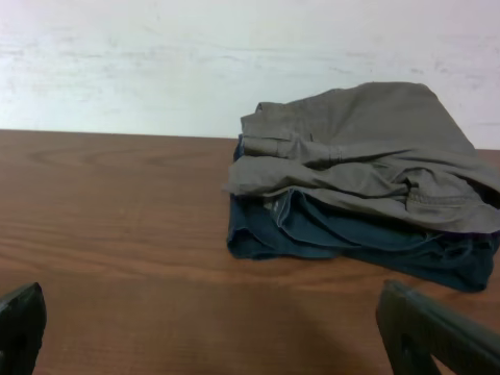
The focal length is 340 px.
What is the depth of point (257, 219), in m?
0.344
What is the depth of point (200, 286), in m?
0.319
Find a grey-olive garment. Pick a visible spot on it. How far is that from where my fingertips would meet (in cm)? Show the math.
Where the fingertips would meet: at (207, 310), depth ≈ 9.5 cm
Grey-olive garment: at (365, 145), depth ≈ 32.4 cm
Forward = object depth - fingertip depth = 32.4 - 9.5 = 22.9 cm
Right of the fingertips ≈ 15.1 cm
Down from the fingertips ≈ -7.4 cm
Total distance = √(forward² + right² + down²) = √(22.9² + 15.1² + (-7.4)²) = 28.4 cm
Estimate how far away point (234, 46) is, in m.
0.535
